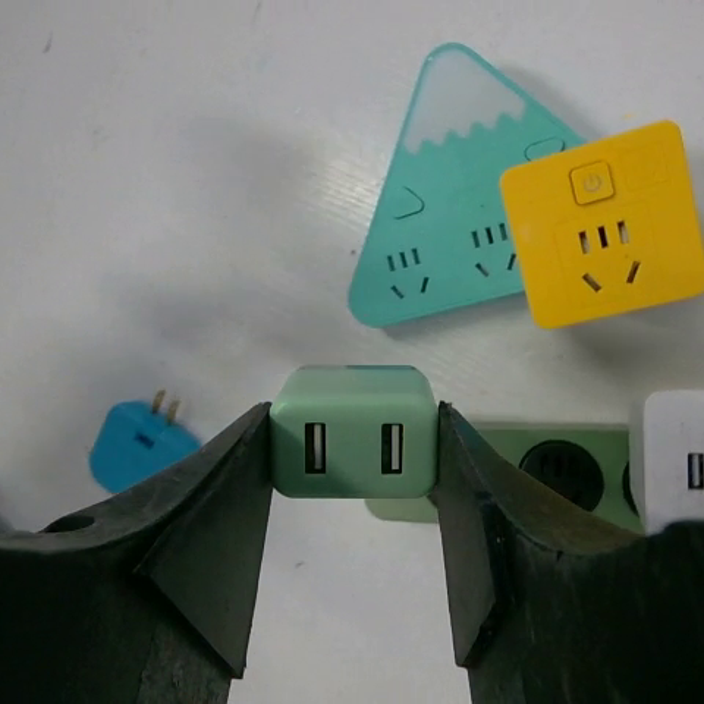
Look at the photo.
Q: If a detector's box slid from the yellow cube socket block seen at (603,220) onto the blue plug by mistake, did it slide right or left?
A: left
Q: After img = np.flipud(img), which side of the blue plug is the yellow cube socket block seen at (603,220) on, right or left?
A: right
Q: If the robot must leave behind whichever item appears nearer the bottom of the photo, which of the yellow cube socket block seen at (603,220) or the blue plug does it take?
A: the yellow cube socket block
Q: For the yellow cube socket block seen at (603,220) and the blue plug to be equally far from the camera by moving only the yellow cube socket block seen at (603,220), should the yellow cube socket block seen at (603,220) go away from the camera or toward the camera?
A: away from the camera
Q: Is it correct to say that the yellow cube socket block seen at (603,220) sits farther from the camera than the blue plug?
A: no
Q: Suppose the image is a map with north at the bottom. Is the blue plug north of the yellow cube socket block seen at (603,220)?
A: yes
